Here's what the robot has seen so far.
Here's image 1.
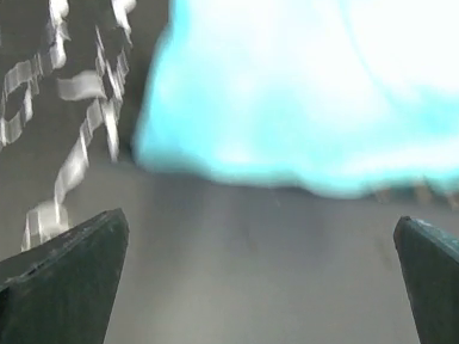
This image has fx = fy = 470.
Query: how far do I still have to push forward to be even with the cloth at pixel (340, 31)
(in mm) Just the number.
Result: 136
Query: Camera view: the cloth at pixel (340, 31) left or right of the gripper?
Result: right
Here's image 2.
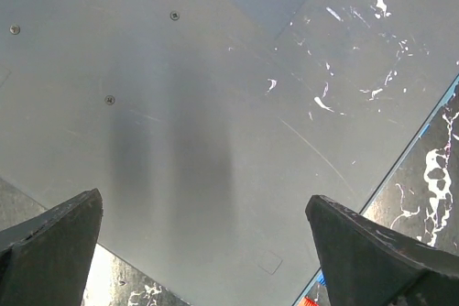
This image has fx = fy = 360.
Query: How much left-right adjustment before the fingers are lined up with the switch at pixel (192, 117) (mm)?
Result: 11 left
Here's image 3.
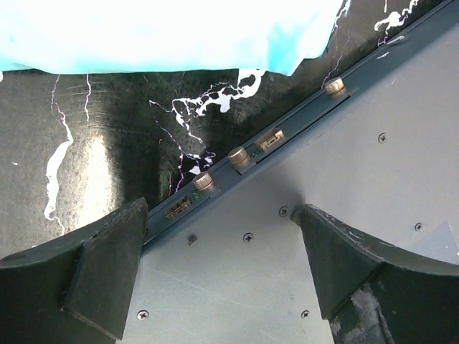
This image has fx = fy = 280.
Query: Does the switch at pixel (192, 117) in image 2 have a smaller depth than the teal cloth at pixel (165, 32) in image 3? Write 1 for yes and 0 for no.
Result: 0
